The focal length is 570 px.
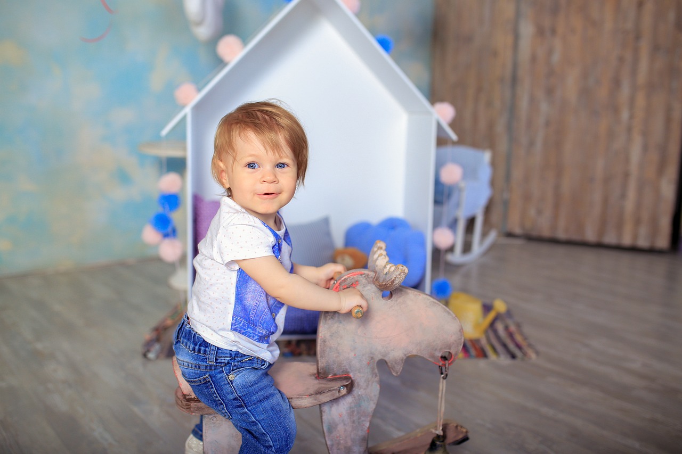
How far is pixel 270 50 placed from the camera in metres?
2.11

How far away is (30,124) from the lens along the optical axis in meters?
2.94

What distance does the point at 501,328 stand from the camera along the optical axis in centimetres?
239

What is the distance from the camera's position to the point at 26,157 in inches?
117

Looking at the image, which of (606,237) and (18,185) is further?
(606,237)

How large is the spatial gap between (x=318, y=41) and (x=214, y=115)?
0.51m

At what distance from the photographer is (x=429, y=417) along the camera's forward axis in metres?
1.71

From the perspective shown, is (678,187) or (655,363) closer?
(655,363)

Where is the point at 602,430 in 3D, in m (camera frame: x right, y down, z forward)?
(0.75, 0.59, 1.63)

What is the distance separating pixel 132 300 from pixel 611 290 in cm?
242

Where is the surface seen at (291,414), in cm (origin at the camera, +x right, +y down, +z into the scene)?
(-10, 38, 115)

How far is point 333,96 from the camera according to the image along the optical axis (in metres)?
2.32

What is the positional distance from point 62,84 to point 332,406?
255 cm

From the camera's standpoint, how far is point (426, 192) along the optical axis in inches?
92.1

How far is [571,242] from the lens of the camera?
4098 millimetres

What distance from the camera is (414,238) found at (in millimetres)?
2197

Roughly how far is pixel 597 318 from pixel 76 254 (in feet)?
8.97

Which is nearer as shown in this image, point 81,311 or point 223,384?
point 223,384

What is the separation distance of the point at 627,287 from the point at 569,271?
38cm

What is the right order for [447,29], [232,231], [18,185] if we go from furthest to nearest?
1. [447,29]
2. [18,185]
3. [232,231]

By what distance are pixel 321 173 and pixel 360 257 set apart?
41cm

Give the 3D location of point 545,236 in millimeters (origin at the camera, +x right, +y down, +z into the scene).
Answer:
(1509, 67, 4180)

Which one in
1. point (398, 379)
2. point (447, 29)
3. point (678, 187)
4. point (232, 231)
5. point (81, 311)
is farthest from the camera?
point (447, 29)
